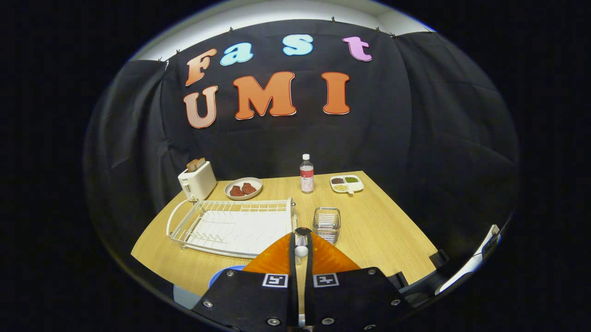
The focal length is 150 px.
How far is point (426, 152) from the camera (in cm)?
62.7
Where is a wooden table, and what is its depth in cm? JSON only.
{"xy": [369, 221], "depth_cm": 43.4}
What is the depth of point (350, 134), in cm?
80.2
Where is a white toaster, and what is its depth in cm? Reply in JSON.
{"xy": [197, 180], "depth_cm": 57.6}
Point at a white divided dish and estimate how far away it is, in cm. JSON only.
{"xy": [346, 183], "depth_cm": 66.7}
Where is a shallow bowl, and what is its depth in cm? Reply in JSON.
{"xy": [243, 187], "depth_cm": 70.2}
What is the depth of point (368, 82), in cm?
65.1
